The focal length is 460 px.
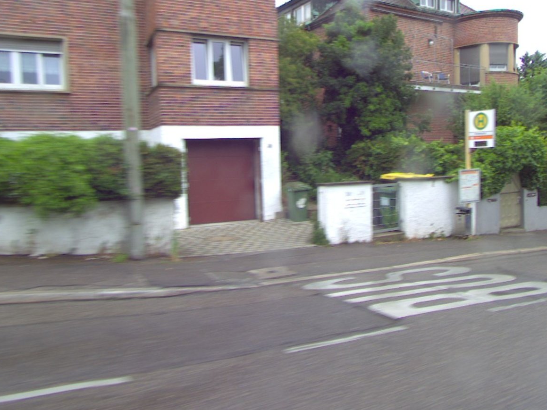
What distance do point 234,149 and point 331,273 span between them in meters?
6.29

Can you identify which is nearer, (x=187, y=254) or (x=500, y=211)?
(x=187, y=254)

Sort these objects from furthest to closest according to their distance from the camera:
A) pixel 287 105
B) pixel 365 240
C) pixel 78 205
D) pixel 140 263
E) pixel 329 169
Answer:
pixel 329 169 > pixel 287 105 > pixel 365 240 > pixel 140 263 > pixel 78 205

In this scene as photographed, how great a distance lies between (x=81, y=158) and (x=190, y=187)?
206 inches

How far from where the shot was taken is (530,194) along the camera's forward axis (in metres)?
15.0

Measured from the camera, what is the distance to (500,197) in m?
14.4

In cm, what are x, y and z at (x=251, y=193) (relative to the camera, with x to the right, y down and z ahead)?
(-68, -33, 1404)

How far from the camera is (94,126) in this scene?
43.3 feet

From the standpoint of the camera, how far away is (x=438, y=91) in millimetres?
20926

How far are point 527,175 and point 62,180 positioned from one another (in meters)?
13.4

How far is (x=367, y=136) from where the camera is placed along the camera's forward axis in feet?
57.9

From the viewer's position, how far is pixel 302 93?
18253 mm

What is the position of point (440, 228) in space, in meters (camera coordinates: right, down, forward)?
(4.55, 0.62, 12.77)

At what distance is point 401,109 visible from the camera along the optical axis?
57.6 feet

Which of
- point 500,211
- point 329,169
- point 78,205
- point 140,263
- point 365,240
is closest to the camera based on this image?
point 78,205

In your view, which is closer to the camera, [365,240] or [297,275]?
[297,275]

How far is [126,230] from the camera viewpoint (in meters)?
8.39

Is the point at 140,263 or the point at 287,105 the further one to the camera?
the point at 287,105

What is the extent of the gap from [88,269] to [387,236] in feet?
23.1

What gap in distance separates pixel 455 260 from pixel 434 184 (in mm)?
2984

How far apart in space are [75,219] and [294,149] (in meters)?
10.1

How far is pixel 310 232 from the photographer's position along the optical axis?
39.1ft

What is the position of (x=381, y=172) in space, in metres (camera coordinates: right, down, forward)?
(3.56, -1.04, 15.37)
